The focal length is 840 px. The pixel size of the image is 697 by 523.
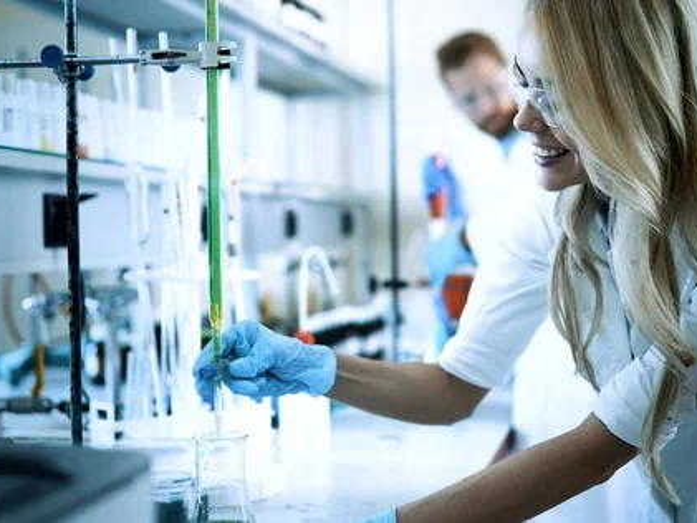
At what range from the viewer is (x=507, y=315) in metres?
1.35

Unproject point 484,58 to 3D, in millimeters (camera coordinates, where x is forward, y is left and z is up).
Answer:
(3024, -494, 738)

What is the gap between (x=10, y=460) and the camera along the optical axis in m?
0.61

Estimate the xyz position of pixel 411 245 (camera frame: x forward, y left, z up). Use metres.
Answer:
(4.07, -0.31, 0.08)

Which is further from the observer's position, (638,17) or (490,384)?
(490,384)

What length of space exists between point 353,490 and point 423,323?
262 cm

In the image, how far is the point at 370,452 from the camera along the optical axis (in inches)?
62.7

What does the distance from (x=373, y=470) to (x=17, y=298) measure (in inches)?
85.1

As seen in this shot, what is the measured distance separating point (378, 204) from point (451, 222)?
79cm

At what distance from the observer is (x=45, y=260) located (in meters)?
1.59

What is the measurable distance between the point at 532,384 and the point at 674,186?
0.82 metres

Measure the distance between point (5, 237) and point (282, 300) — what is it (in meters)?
2.20

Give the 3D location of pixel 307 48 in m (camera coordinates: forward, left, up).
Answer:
(2.80, 0.14, 0.71)

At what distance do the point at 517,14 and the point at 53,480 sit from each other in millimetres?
3684

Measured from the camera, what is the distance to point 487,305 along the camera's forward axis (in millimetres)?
1364

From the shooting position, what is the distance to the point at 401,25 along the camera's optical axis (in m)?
4.07

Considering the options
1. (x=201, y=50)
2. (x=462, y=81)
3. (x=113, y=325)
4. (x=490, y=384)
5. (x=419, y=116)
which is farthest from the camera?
(x=419, y=116)

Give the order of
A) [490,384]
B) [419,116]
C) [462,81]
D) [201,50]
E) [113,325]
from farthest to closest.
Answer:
[419,116], [462,81], [113,325], [490,384], [201,50]

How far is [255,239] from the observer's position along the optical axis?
2579 millimetres

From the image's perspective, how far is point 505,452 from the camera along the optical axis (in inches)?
67.9

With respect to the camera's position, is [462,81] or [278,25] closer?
[278,25]

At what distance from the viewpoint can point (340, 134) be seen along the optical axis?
4153 mm

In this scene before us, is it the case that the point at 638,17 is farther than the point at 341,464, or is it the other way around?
the point at 341,464
